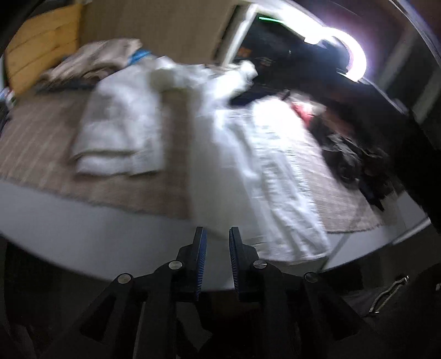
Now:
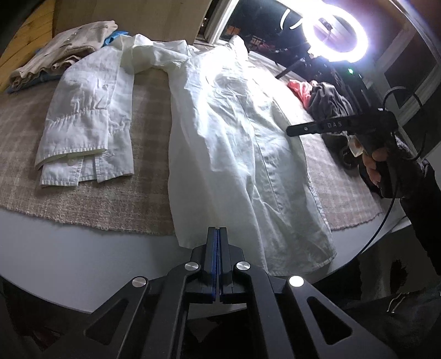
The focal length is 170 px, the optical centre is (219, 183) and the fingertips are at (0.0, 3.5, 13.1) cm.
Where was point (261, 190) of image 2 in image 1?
[262, 190]
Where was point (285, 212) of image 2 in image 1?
[281, 210]
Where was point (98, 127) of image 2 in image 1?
[131, 132]
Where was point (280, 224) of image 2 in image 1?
[276, 218]
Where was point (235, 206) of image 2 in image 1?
[240, 203]
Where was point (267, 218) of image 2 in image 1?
[266, 214]
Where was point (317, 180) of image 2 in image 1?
[313, 189]
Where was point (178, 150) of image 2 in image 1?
[196, 157]
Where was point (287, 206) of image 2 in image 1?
[283, 206]
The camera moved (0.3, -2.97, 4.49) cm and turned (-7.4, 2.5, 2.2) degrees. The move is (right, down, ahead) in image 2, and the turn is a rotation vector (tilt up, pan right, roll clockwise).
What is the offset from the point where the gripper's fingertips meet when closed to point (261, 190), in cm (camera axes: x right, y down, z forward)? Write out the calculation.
Same point in image 1: (262, 190)
Lens distortion: small
Without the rotation = (262, 190) rotated by (7.4, -2.5, -2.2) degrees = (254, 167)
Parallax in y = 167 - 190 = -23 px
Pixels from centre = 167 - 183 = -16 px
Depth = (focal length * move down - pixels from centre * move ahead) / parallax = (170 * (-2.97) - (-16) * 4.49) / (-23) = (-504.9 - (-71.84)) / (-23) = -433.06 / (-23) = 18.8 cm
Right of the camera = (x - centre x) * depth / focal length = (261 - 219) * 18.8 / 170 = 4.6 cm
Down from the camera = (y - centre y) * depth / focal length = (190 - 183) * 18.8 / 170 = 0.8 cm
From the fingertips = (right, down, depth) - fingertips = (4.6, 0.8, 18.8) - (0.0, 3.5, 13.1) = (4.6, -2.7, 5.7) cm
Would the fingertips close on that exact spot? no
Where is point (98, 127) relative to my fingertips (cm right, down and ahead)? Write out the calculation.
Same point in image 1: (131, 132)
Lens distortion: too large to triangulate
Estimated depth: about 15.4 cm
Right of the camera: about -14.2 cm
Down from the camera: about -6.6 cm
From the fingertips = (right, down, depth) - fingertips = (-14.2, -6.6, 15.4) - (0.0, 3.5, 13.1) = (-14.2, -10.1, 2.3) cm
Would the fingertips close on that exact spot? no
